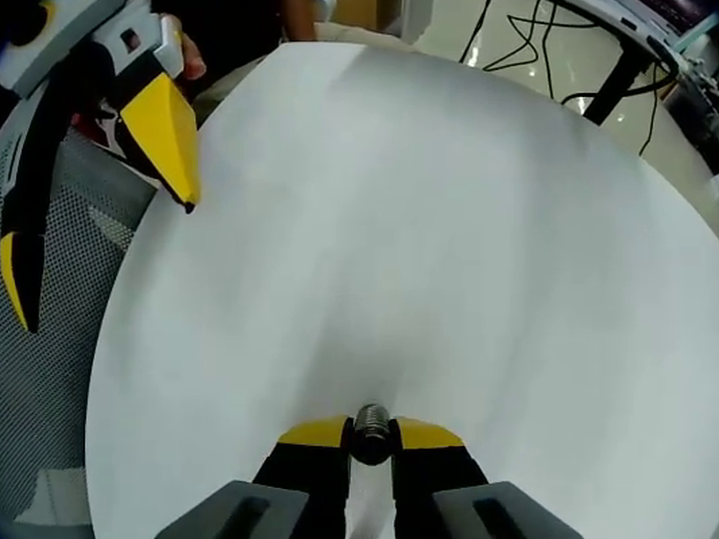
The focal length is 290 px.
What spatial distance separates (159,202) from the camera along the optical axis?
0.191 metres

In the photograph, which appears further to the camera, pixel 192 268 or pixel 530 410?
pixel 192 268

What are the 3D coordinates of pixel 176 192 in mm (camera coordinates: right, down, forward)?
(-56, -25, 72)

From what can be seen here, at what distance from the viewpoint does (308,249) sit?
16.9 cm

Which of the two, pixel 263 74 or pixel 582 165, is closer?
pixel 582 165

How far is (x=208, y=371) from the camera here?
14.7 cm

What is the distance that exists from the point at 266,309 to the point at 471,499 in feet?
0.462

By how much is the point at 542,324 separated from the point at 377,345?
0.105m

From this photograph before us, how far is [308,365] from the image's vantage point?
14.7cm

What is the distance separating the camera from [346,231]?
172mm

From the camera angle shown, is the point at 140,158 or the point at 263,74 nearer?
the point at 140,158

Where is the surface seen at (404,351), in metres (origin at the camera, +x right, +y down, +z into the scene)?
(0.024, 0.044, 0.148)

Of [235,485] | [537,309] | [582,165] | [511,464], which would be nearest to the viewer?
[235,485]

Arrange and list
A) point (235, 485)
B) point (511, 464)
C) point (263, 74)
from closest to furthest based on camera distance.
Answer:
point (235, 485), point (511, 464), point (263, 74)

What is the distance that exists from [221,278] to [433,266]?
0.426ft

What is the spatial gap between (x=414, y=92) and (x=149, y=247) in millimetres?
254

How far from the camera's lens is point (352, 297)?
0.521ft

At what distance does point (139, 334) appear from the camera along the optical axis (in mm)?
156

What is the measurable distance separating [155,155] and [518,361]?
19.4 cm

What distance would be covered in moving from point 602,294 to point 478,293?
107 millimetres

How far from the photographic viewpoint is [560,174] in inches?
7.32

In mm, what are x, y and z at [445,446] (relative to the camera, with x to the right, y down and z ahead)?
(27, 56, 75)

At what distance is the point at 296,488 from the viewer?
0.183 ft
